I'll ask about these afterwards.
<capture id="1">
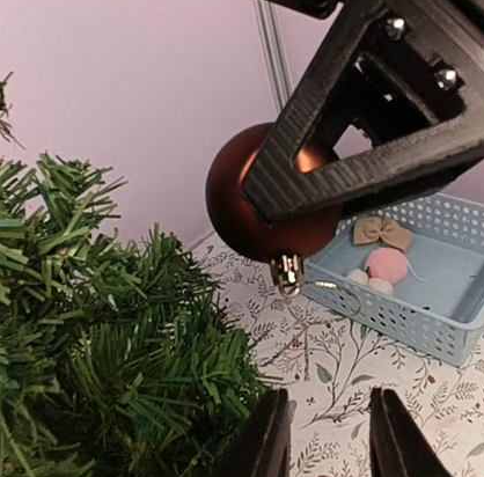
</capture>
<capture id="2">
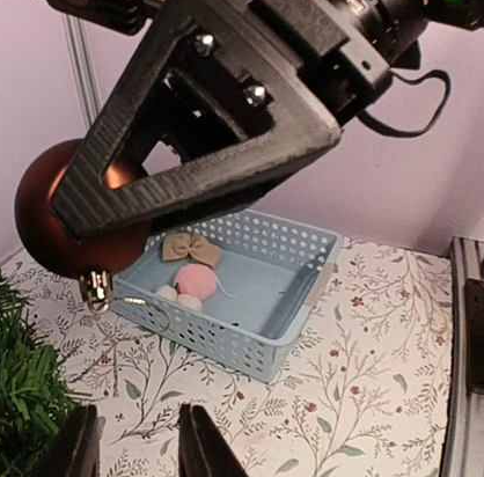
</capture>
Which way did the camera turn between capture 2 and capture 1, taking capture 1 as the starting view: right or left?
right
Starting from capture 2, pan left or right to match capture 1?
left
